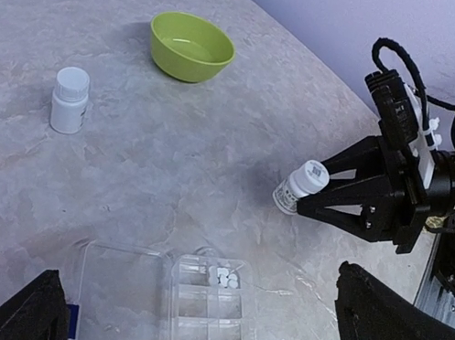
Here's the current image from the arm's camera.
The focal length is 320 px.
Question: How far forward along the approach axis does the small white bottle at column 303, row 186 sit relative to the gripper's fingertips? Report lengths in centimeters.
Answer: About 13.9 cm.

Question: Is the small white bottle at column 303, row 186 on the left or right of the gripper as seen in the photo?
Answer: Right.

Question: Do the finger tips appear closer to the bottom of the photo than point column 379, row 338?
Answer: No.

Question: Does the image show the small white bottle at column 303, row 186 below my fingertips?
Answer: No.

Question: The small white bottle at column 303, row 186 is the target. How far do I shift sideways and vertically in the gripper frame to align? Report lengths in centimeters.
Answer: 8.5 cm to the right and 6.3 cm down.

